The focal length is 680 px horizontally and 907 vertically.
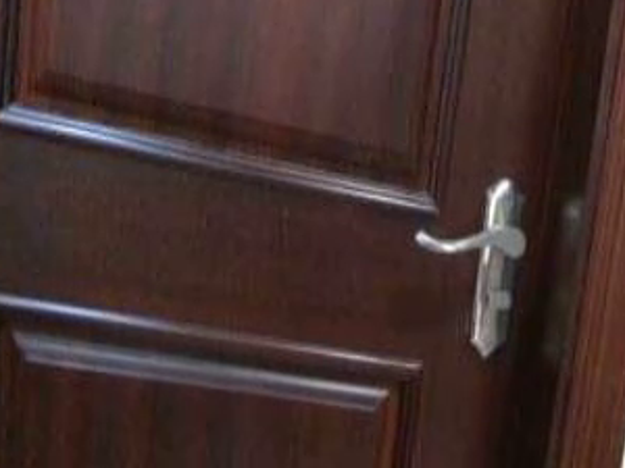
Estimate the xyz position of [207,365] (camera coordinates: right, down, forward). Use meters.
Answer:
(-0.104, 0.102, 0.717)

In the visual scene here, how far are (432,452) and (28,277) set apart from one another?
0.431 metres

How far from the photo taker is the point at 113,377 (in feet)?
2.341

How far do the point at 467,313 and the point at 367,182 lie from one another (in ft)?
0.501

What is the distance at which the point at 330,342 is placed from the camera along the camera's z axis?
72.2 cm

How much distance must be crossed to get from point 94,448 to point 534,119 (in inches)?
20.69

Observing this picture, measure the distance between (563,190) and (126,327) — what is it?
0.457 meters

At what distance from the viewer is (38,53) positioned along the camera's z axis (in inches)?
27.38

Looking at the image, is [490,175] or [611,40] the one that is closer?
[611,40]

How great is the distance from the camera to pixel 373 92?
71.3 cm

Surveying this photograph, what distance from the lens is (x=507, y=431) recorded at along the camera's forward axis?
0.726 metres

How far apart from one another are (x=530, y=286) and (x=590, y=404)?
125 millimetres

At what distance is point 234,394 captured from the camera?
0.720 meters

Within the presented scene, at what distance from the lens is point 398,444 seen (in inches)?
28.84

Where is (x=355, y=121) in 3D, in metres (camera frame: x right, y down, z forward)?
(0.047, -0.086, 0.713)

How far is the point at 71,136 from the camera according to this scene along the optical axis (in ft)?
2.292

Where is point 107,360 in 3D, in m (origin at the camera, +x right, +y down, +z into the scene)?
(-0.200, 0.097, 0.712)

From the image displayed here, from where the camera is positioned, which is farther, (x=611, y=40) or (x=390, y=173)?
(x=390, y=173)

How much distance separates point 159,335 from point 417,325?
10.47 inches

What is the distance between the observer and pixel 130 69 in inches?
27.56
